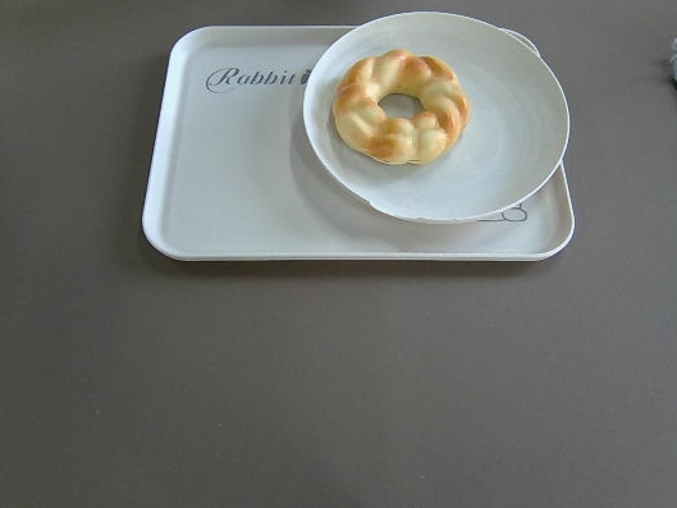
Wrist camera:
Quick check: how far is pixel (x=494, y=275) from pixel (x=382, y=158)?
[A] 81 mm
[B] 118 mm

B

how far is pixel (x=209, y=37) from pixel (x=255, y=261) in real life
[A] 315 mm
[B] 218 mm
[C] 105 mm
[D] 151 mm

B

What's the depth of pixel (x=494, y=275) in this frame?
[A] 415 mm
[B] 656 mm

A

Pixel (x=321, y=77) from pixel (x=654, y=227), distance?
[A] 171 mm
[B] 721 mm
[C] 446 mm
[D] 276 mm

D

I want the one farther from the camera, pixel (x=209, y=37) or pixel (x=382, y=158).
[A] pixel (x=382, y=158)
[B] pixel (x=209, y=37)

B

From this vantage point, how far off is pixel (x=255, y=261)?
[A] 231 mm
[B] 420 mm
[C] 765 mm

B

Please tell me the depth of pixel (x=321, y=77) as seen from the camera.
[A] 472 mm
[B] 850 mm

A

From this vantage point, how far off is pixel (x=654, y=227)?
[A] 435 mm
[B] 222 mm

A

